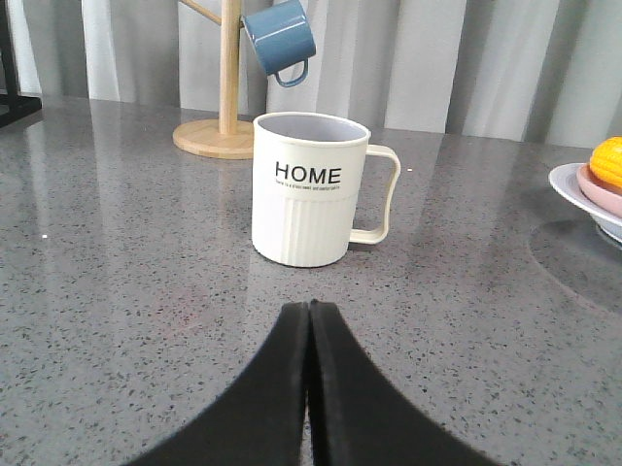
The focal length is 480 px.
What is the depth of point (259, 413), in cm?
6.9
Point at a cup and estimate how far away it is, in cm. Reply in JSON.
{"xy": [309, 189], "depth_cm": 32.0}
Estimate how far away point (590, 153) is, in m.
0.731
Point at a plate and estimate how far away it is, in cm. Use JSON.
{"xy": [585, 199], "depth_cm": 44.3}
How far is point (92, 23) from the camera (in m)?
0.689
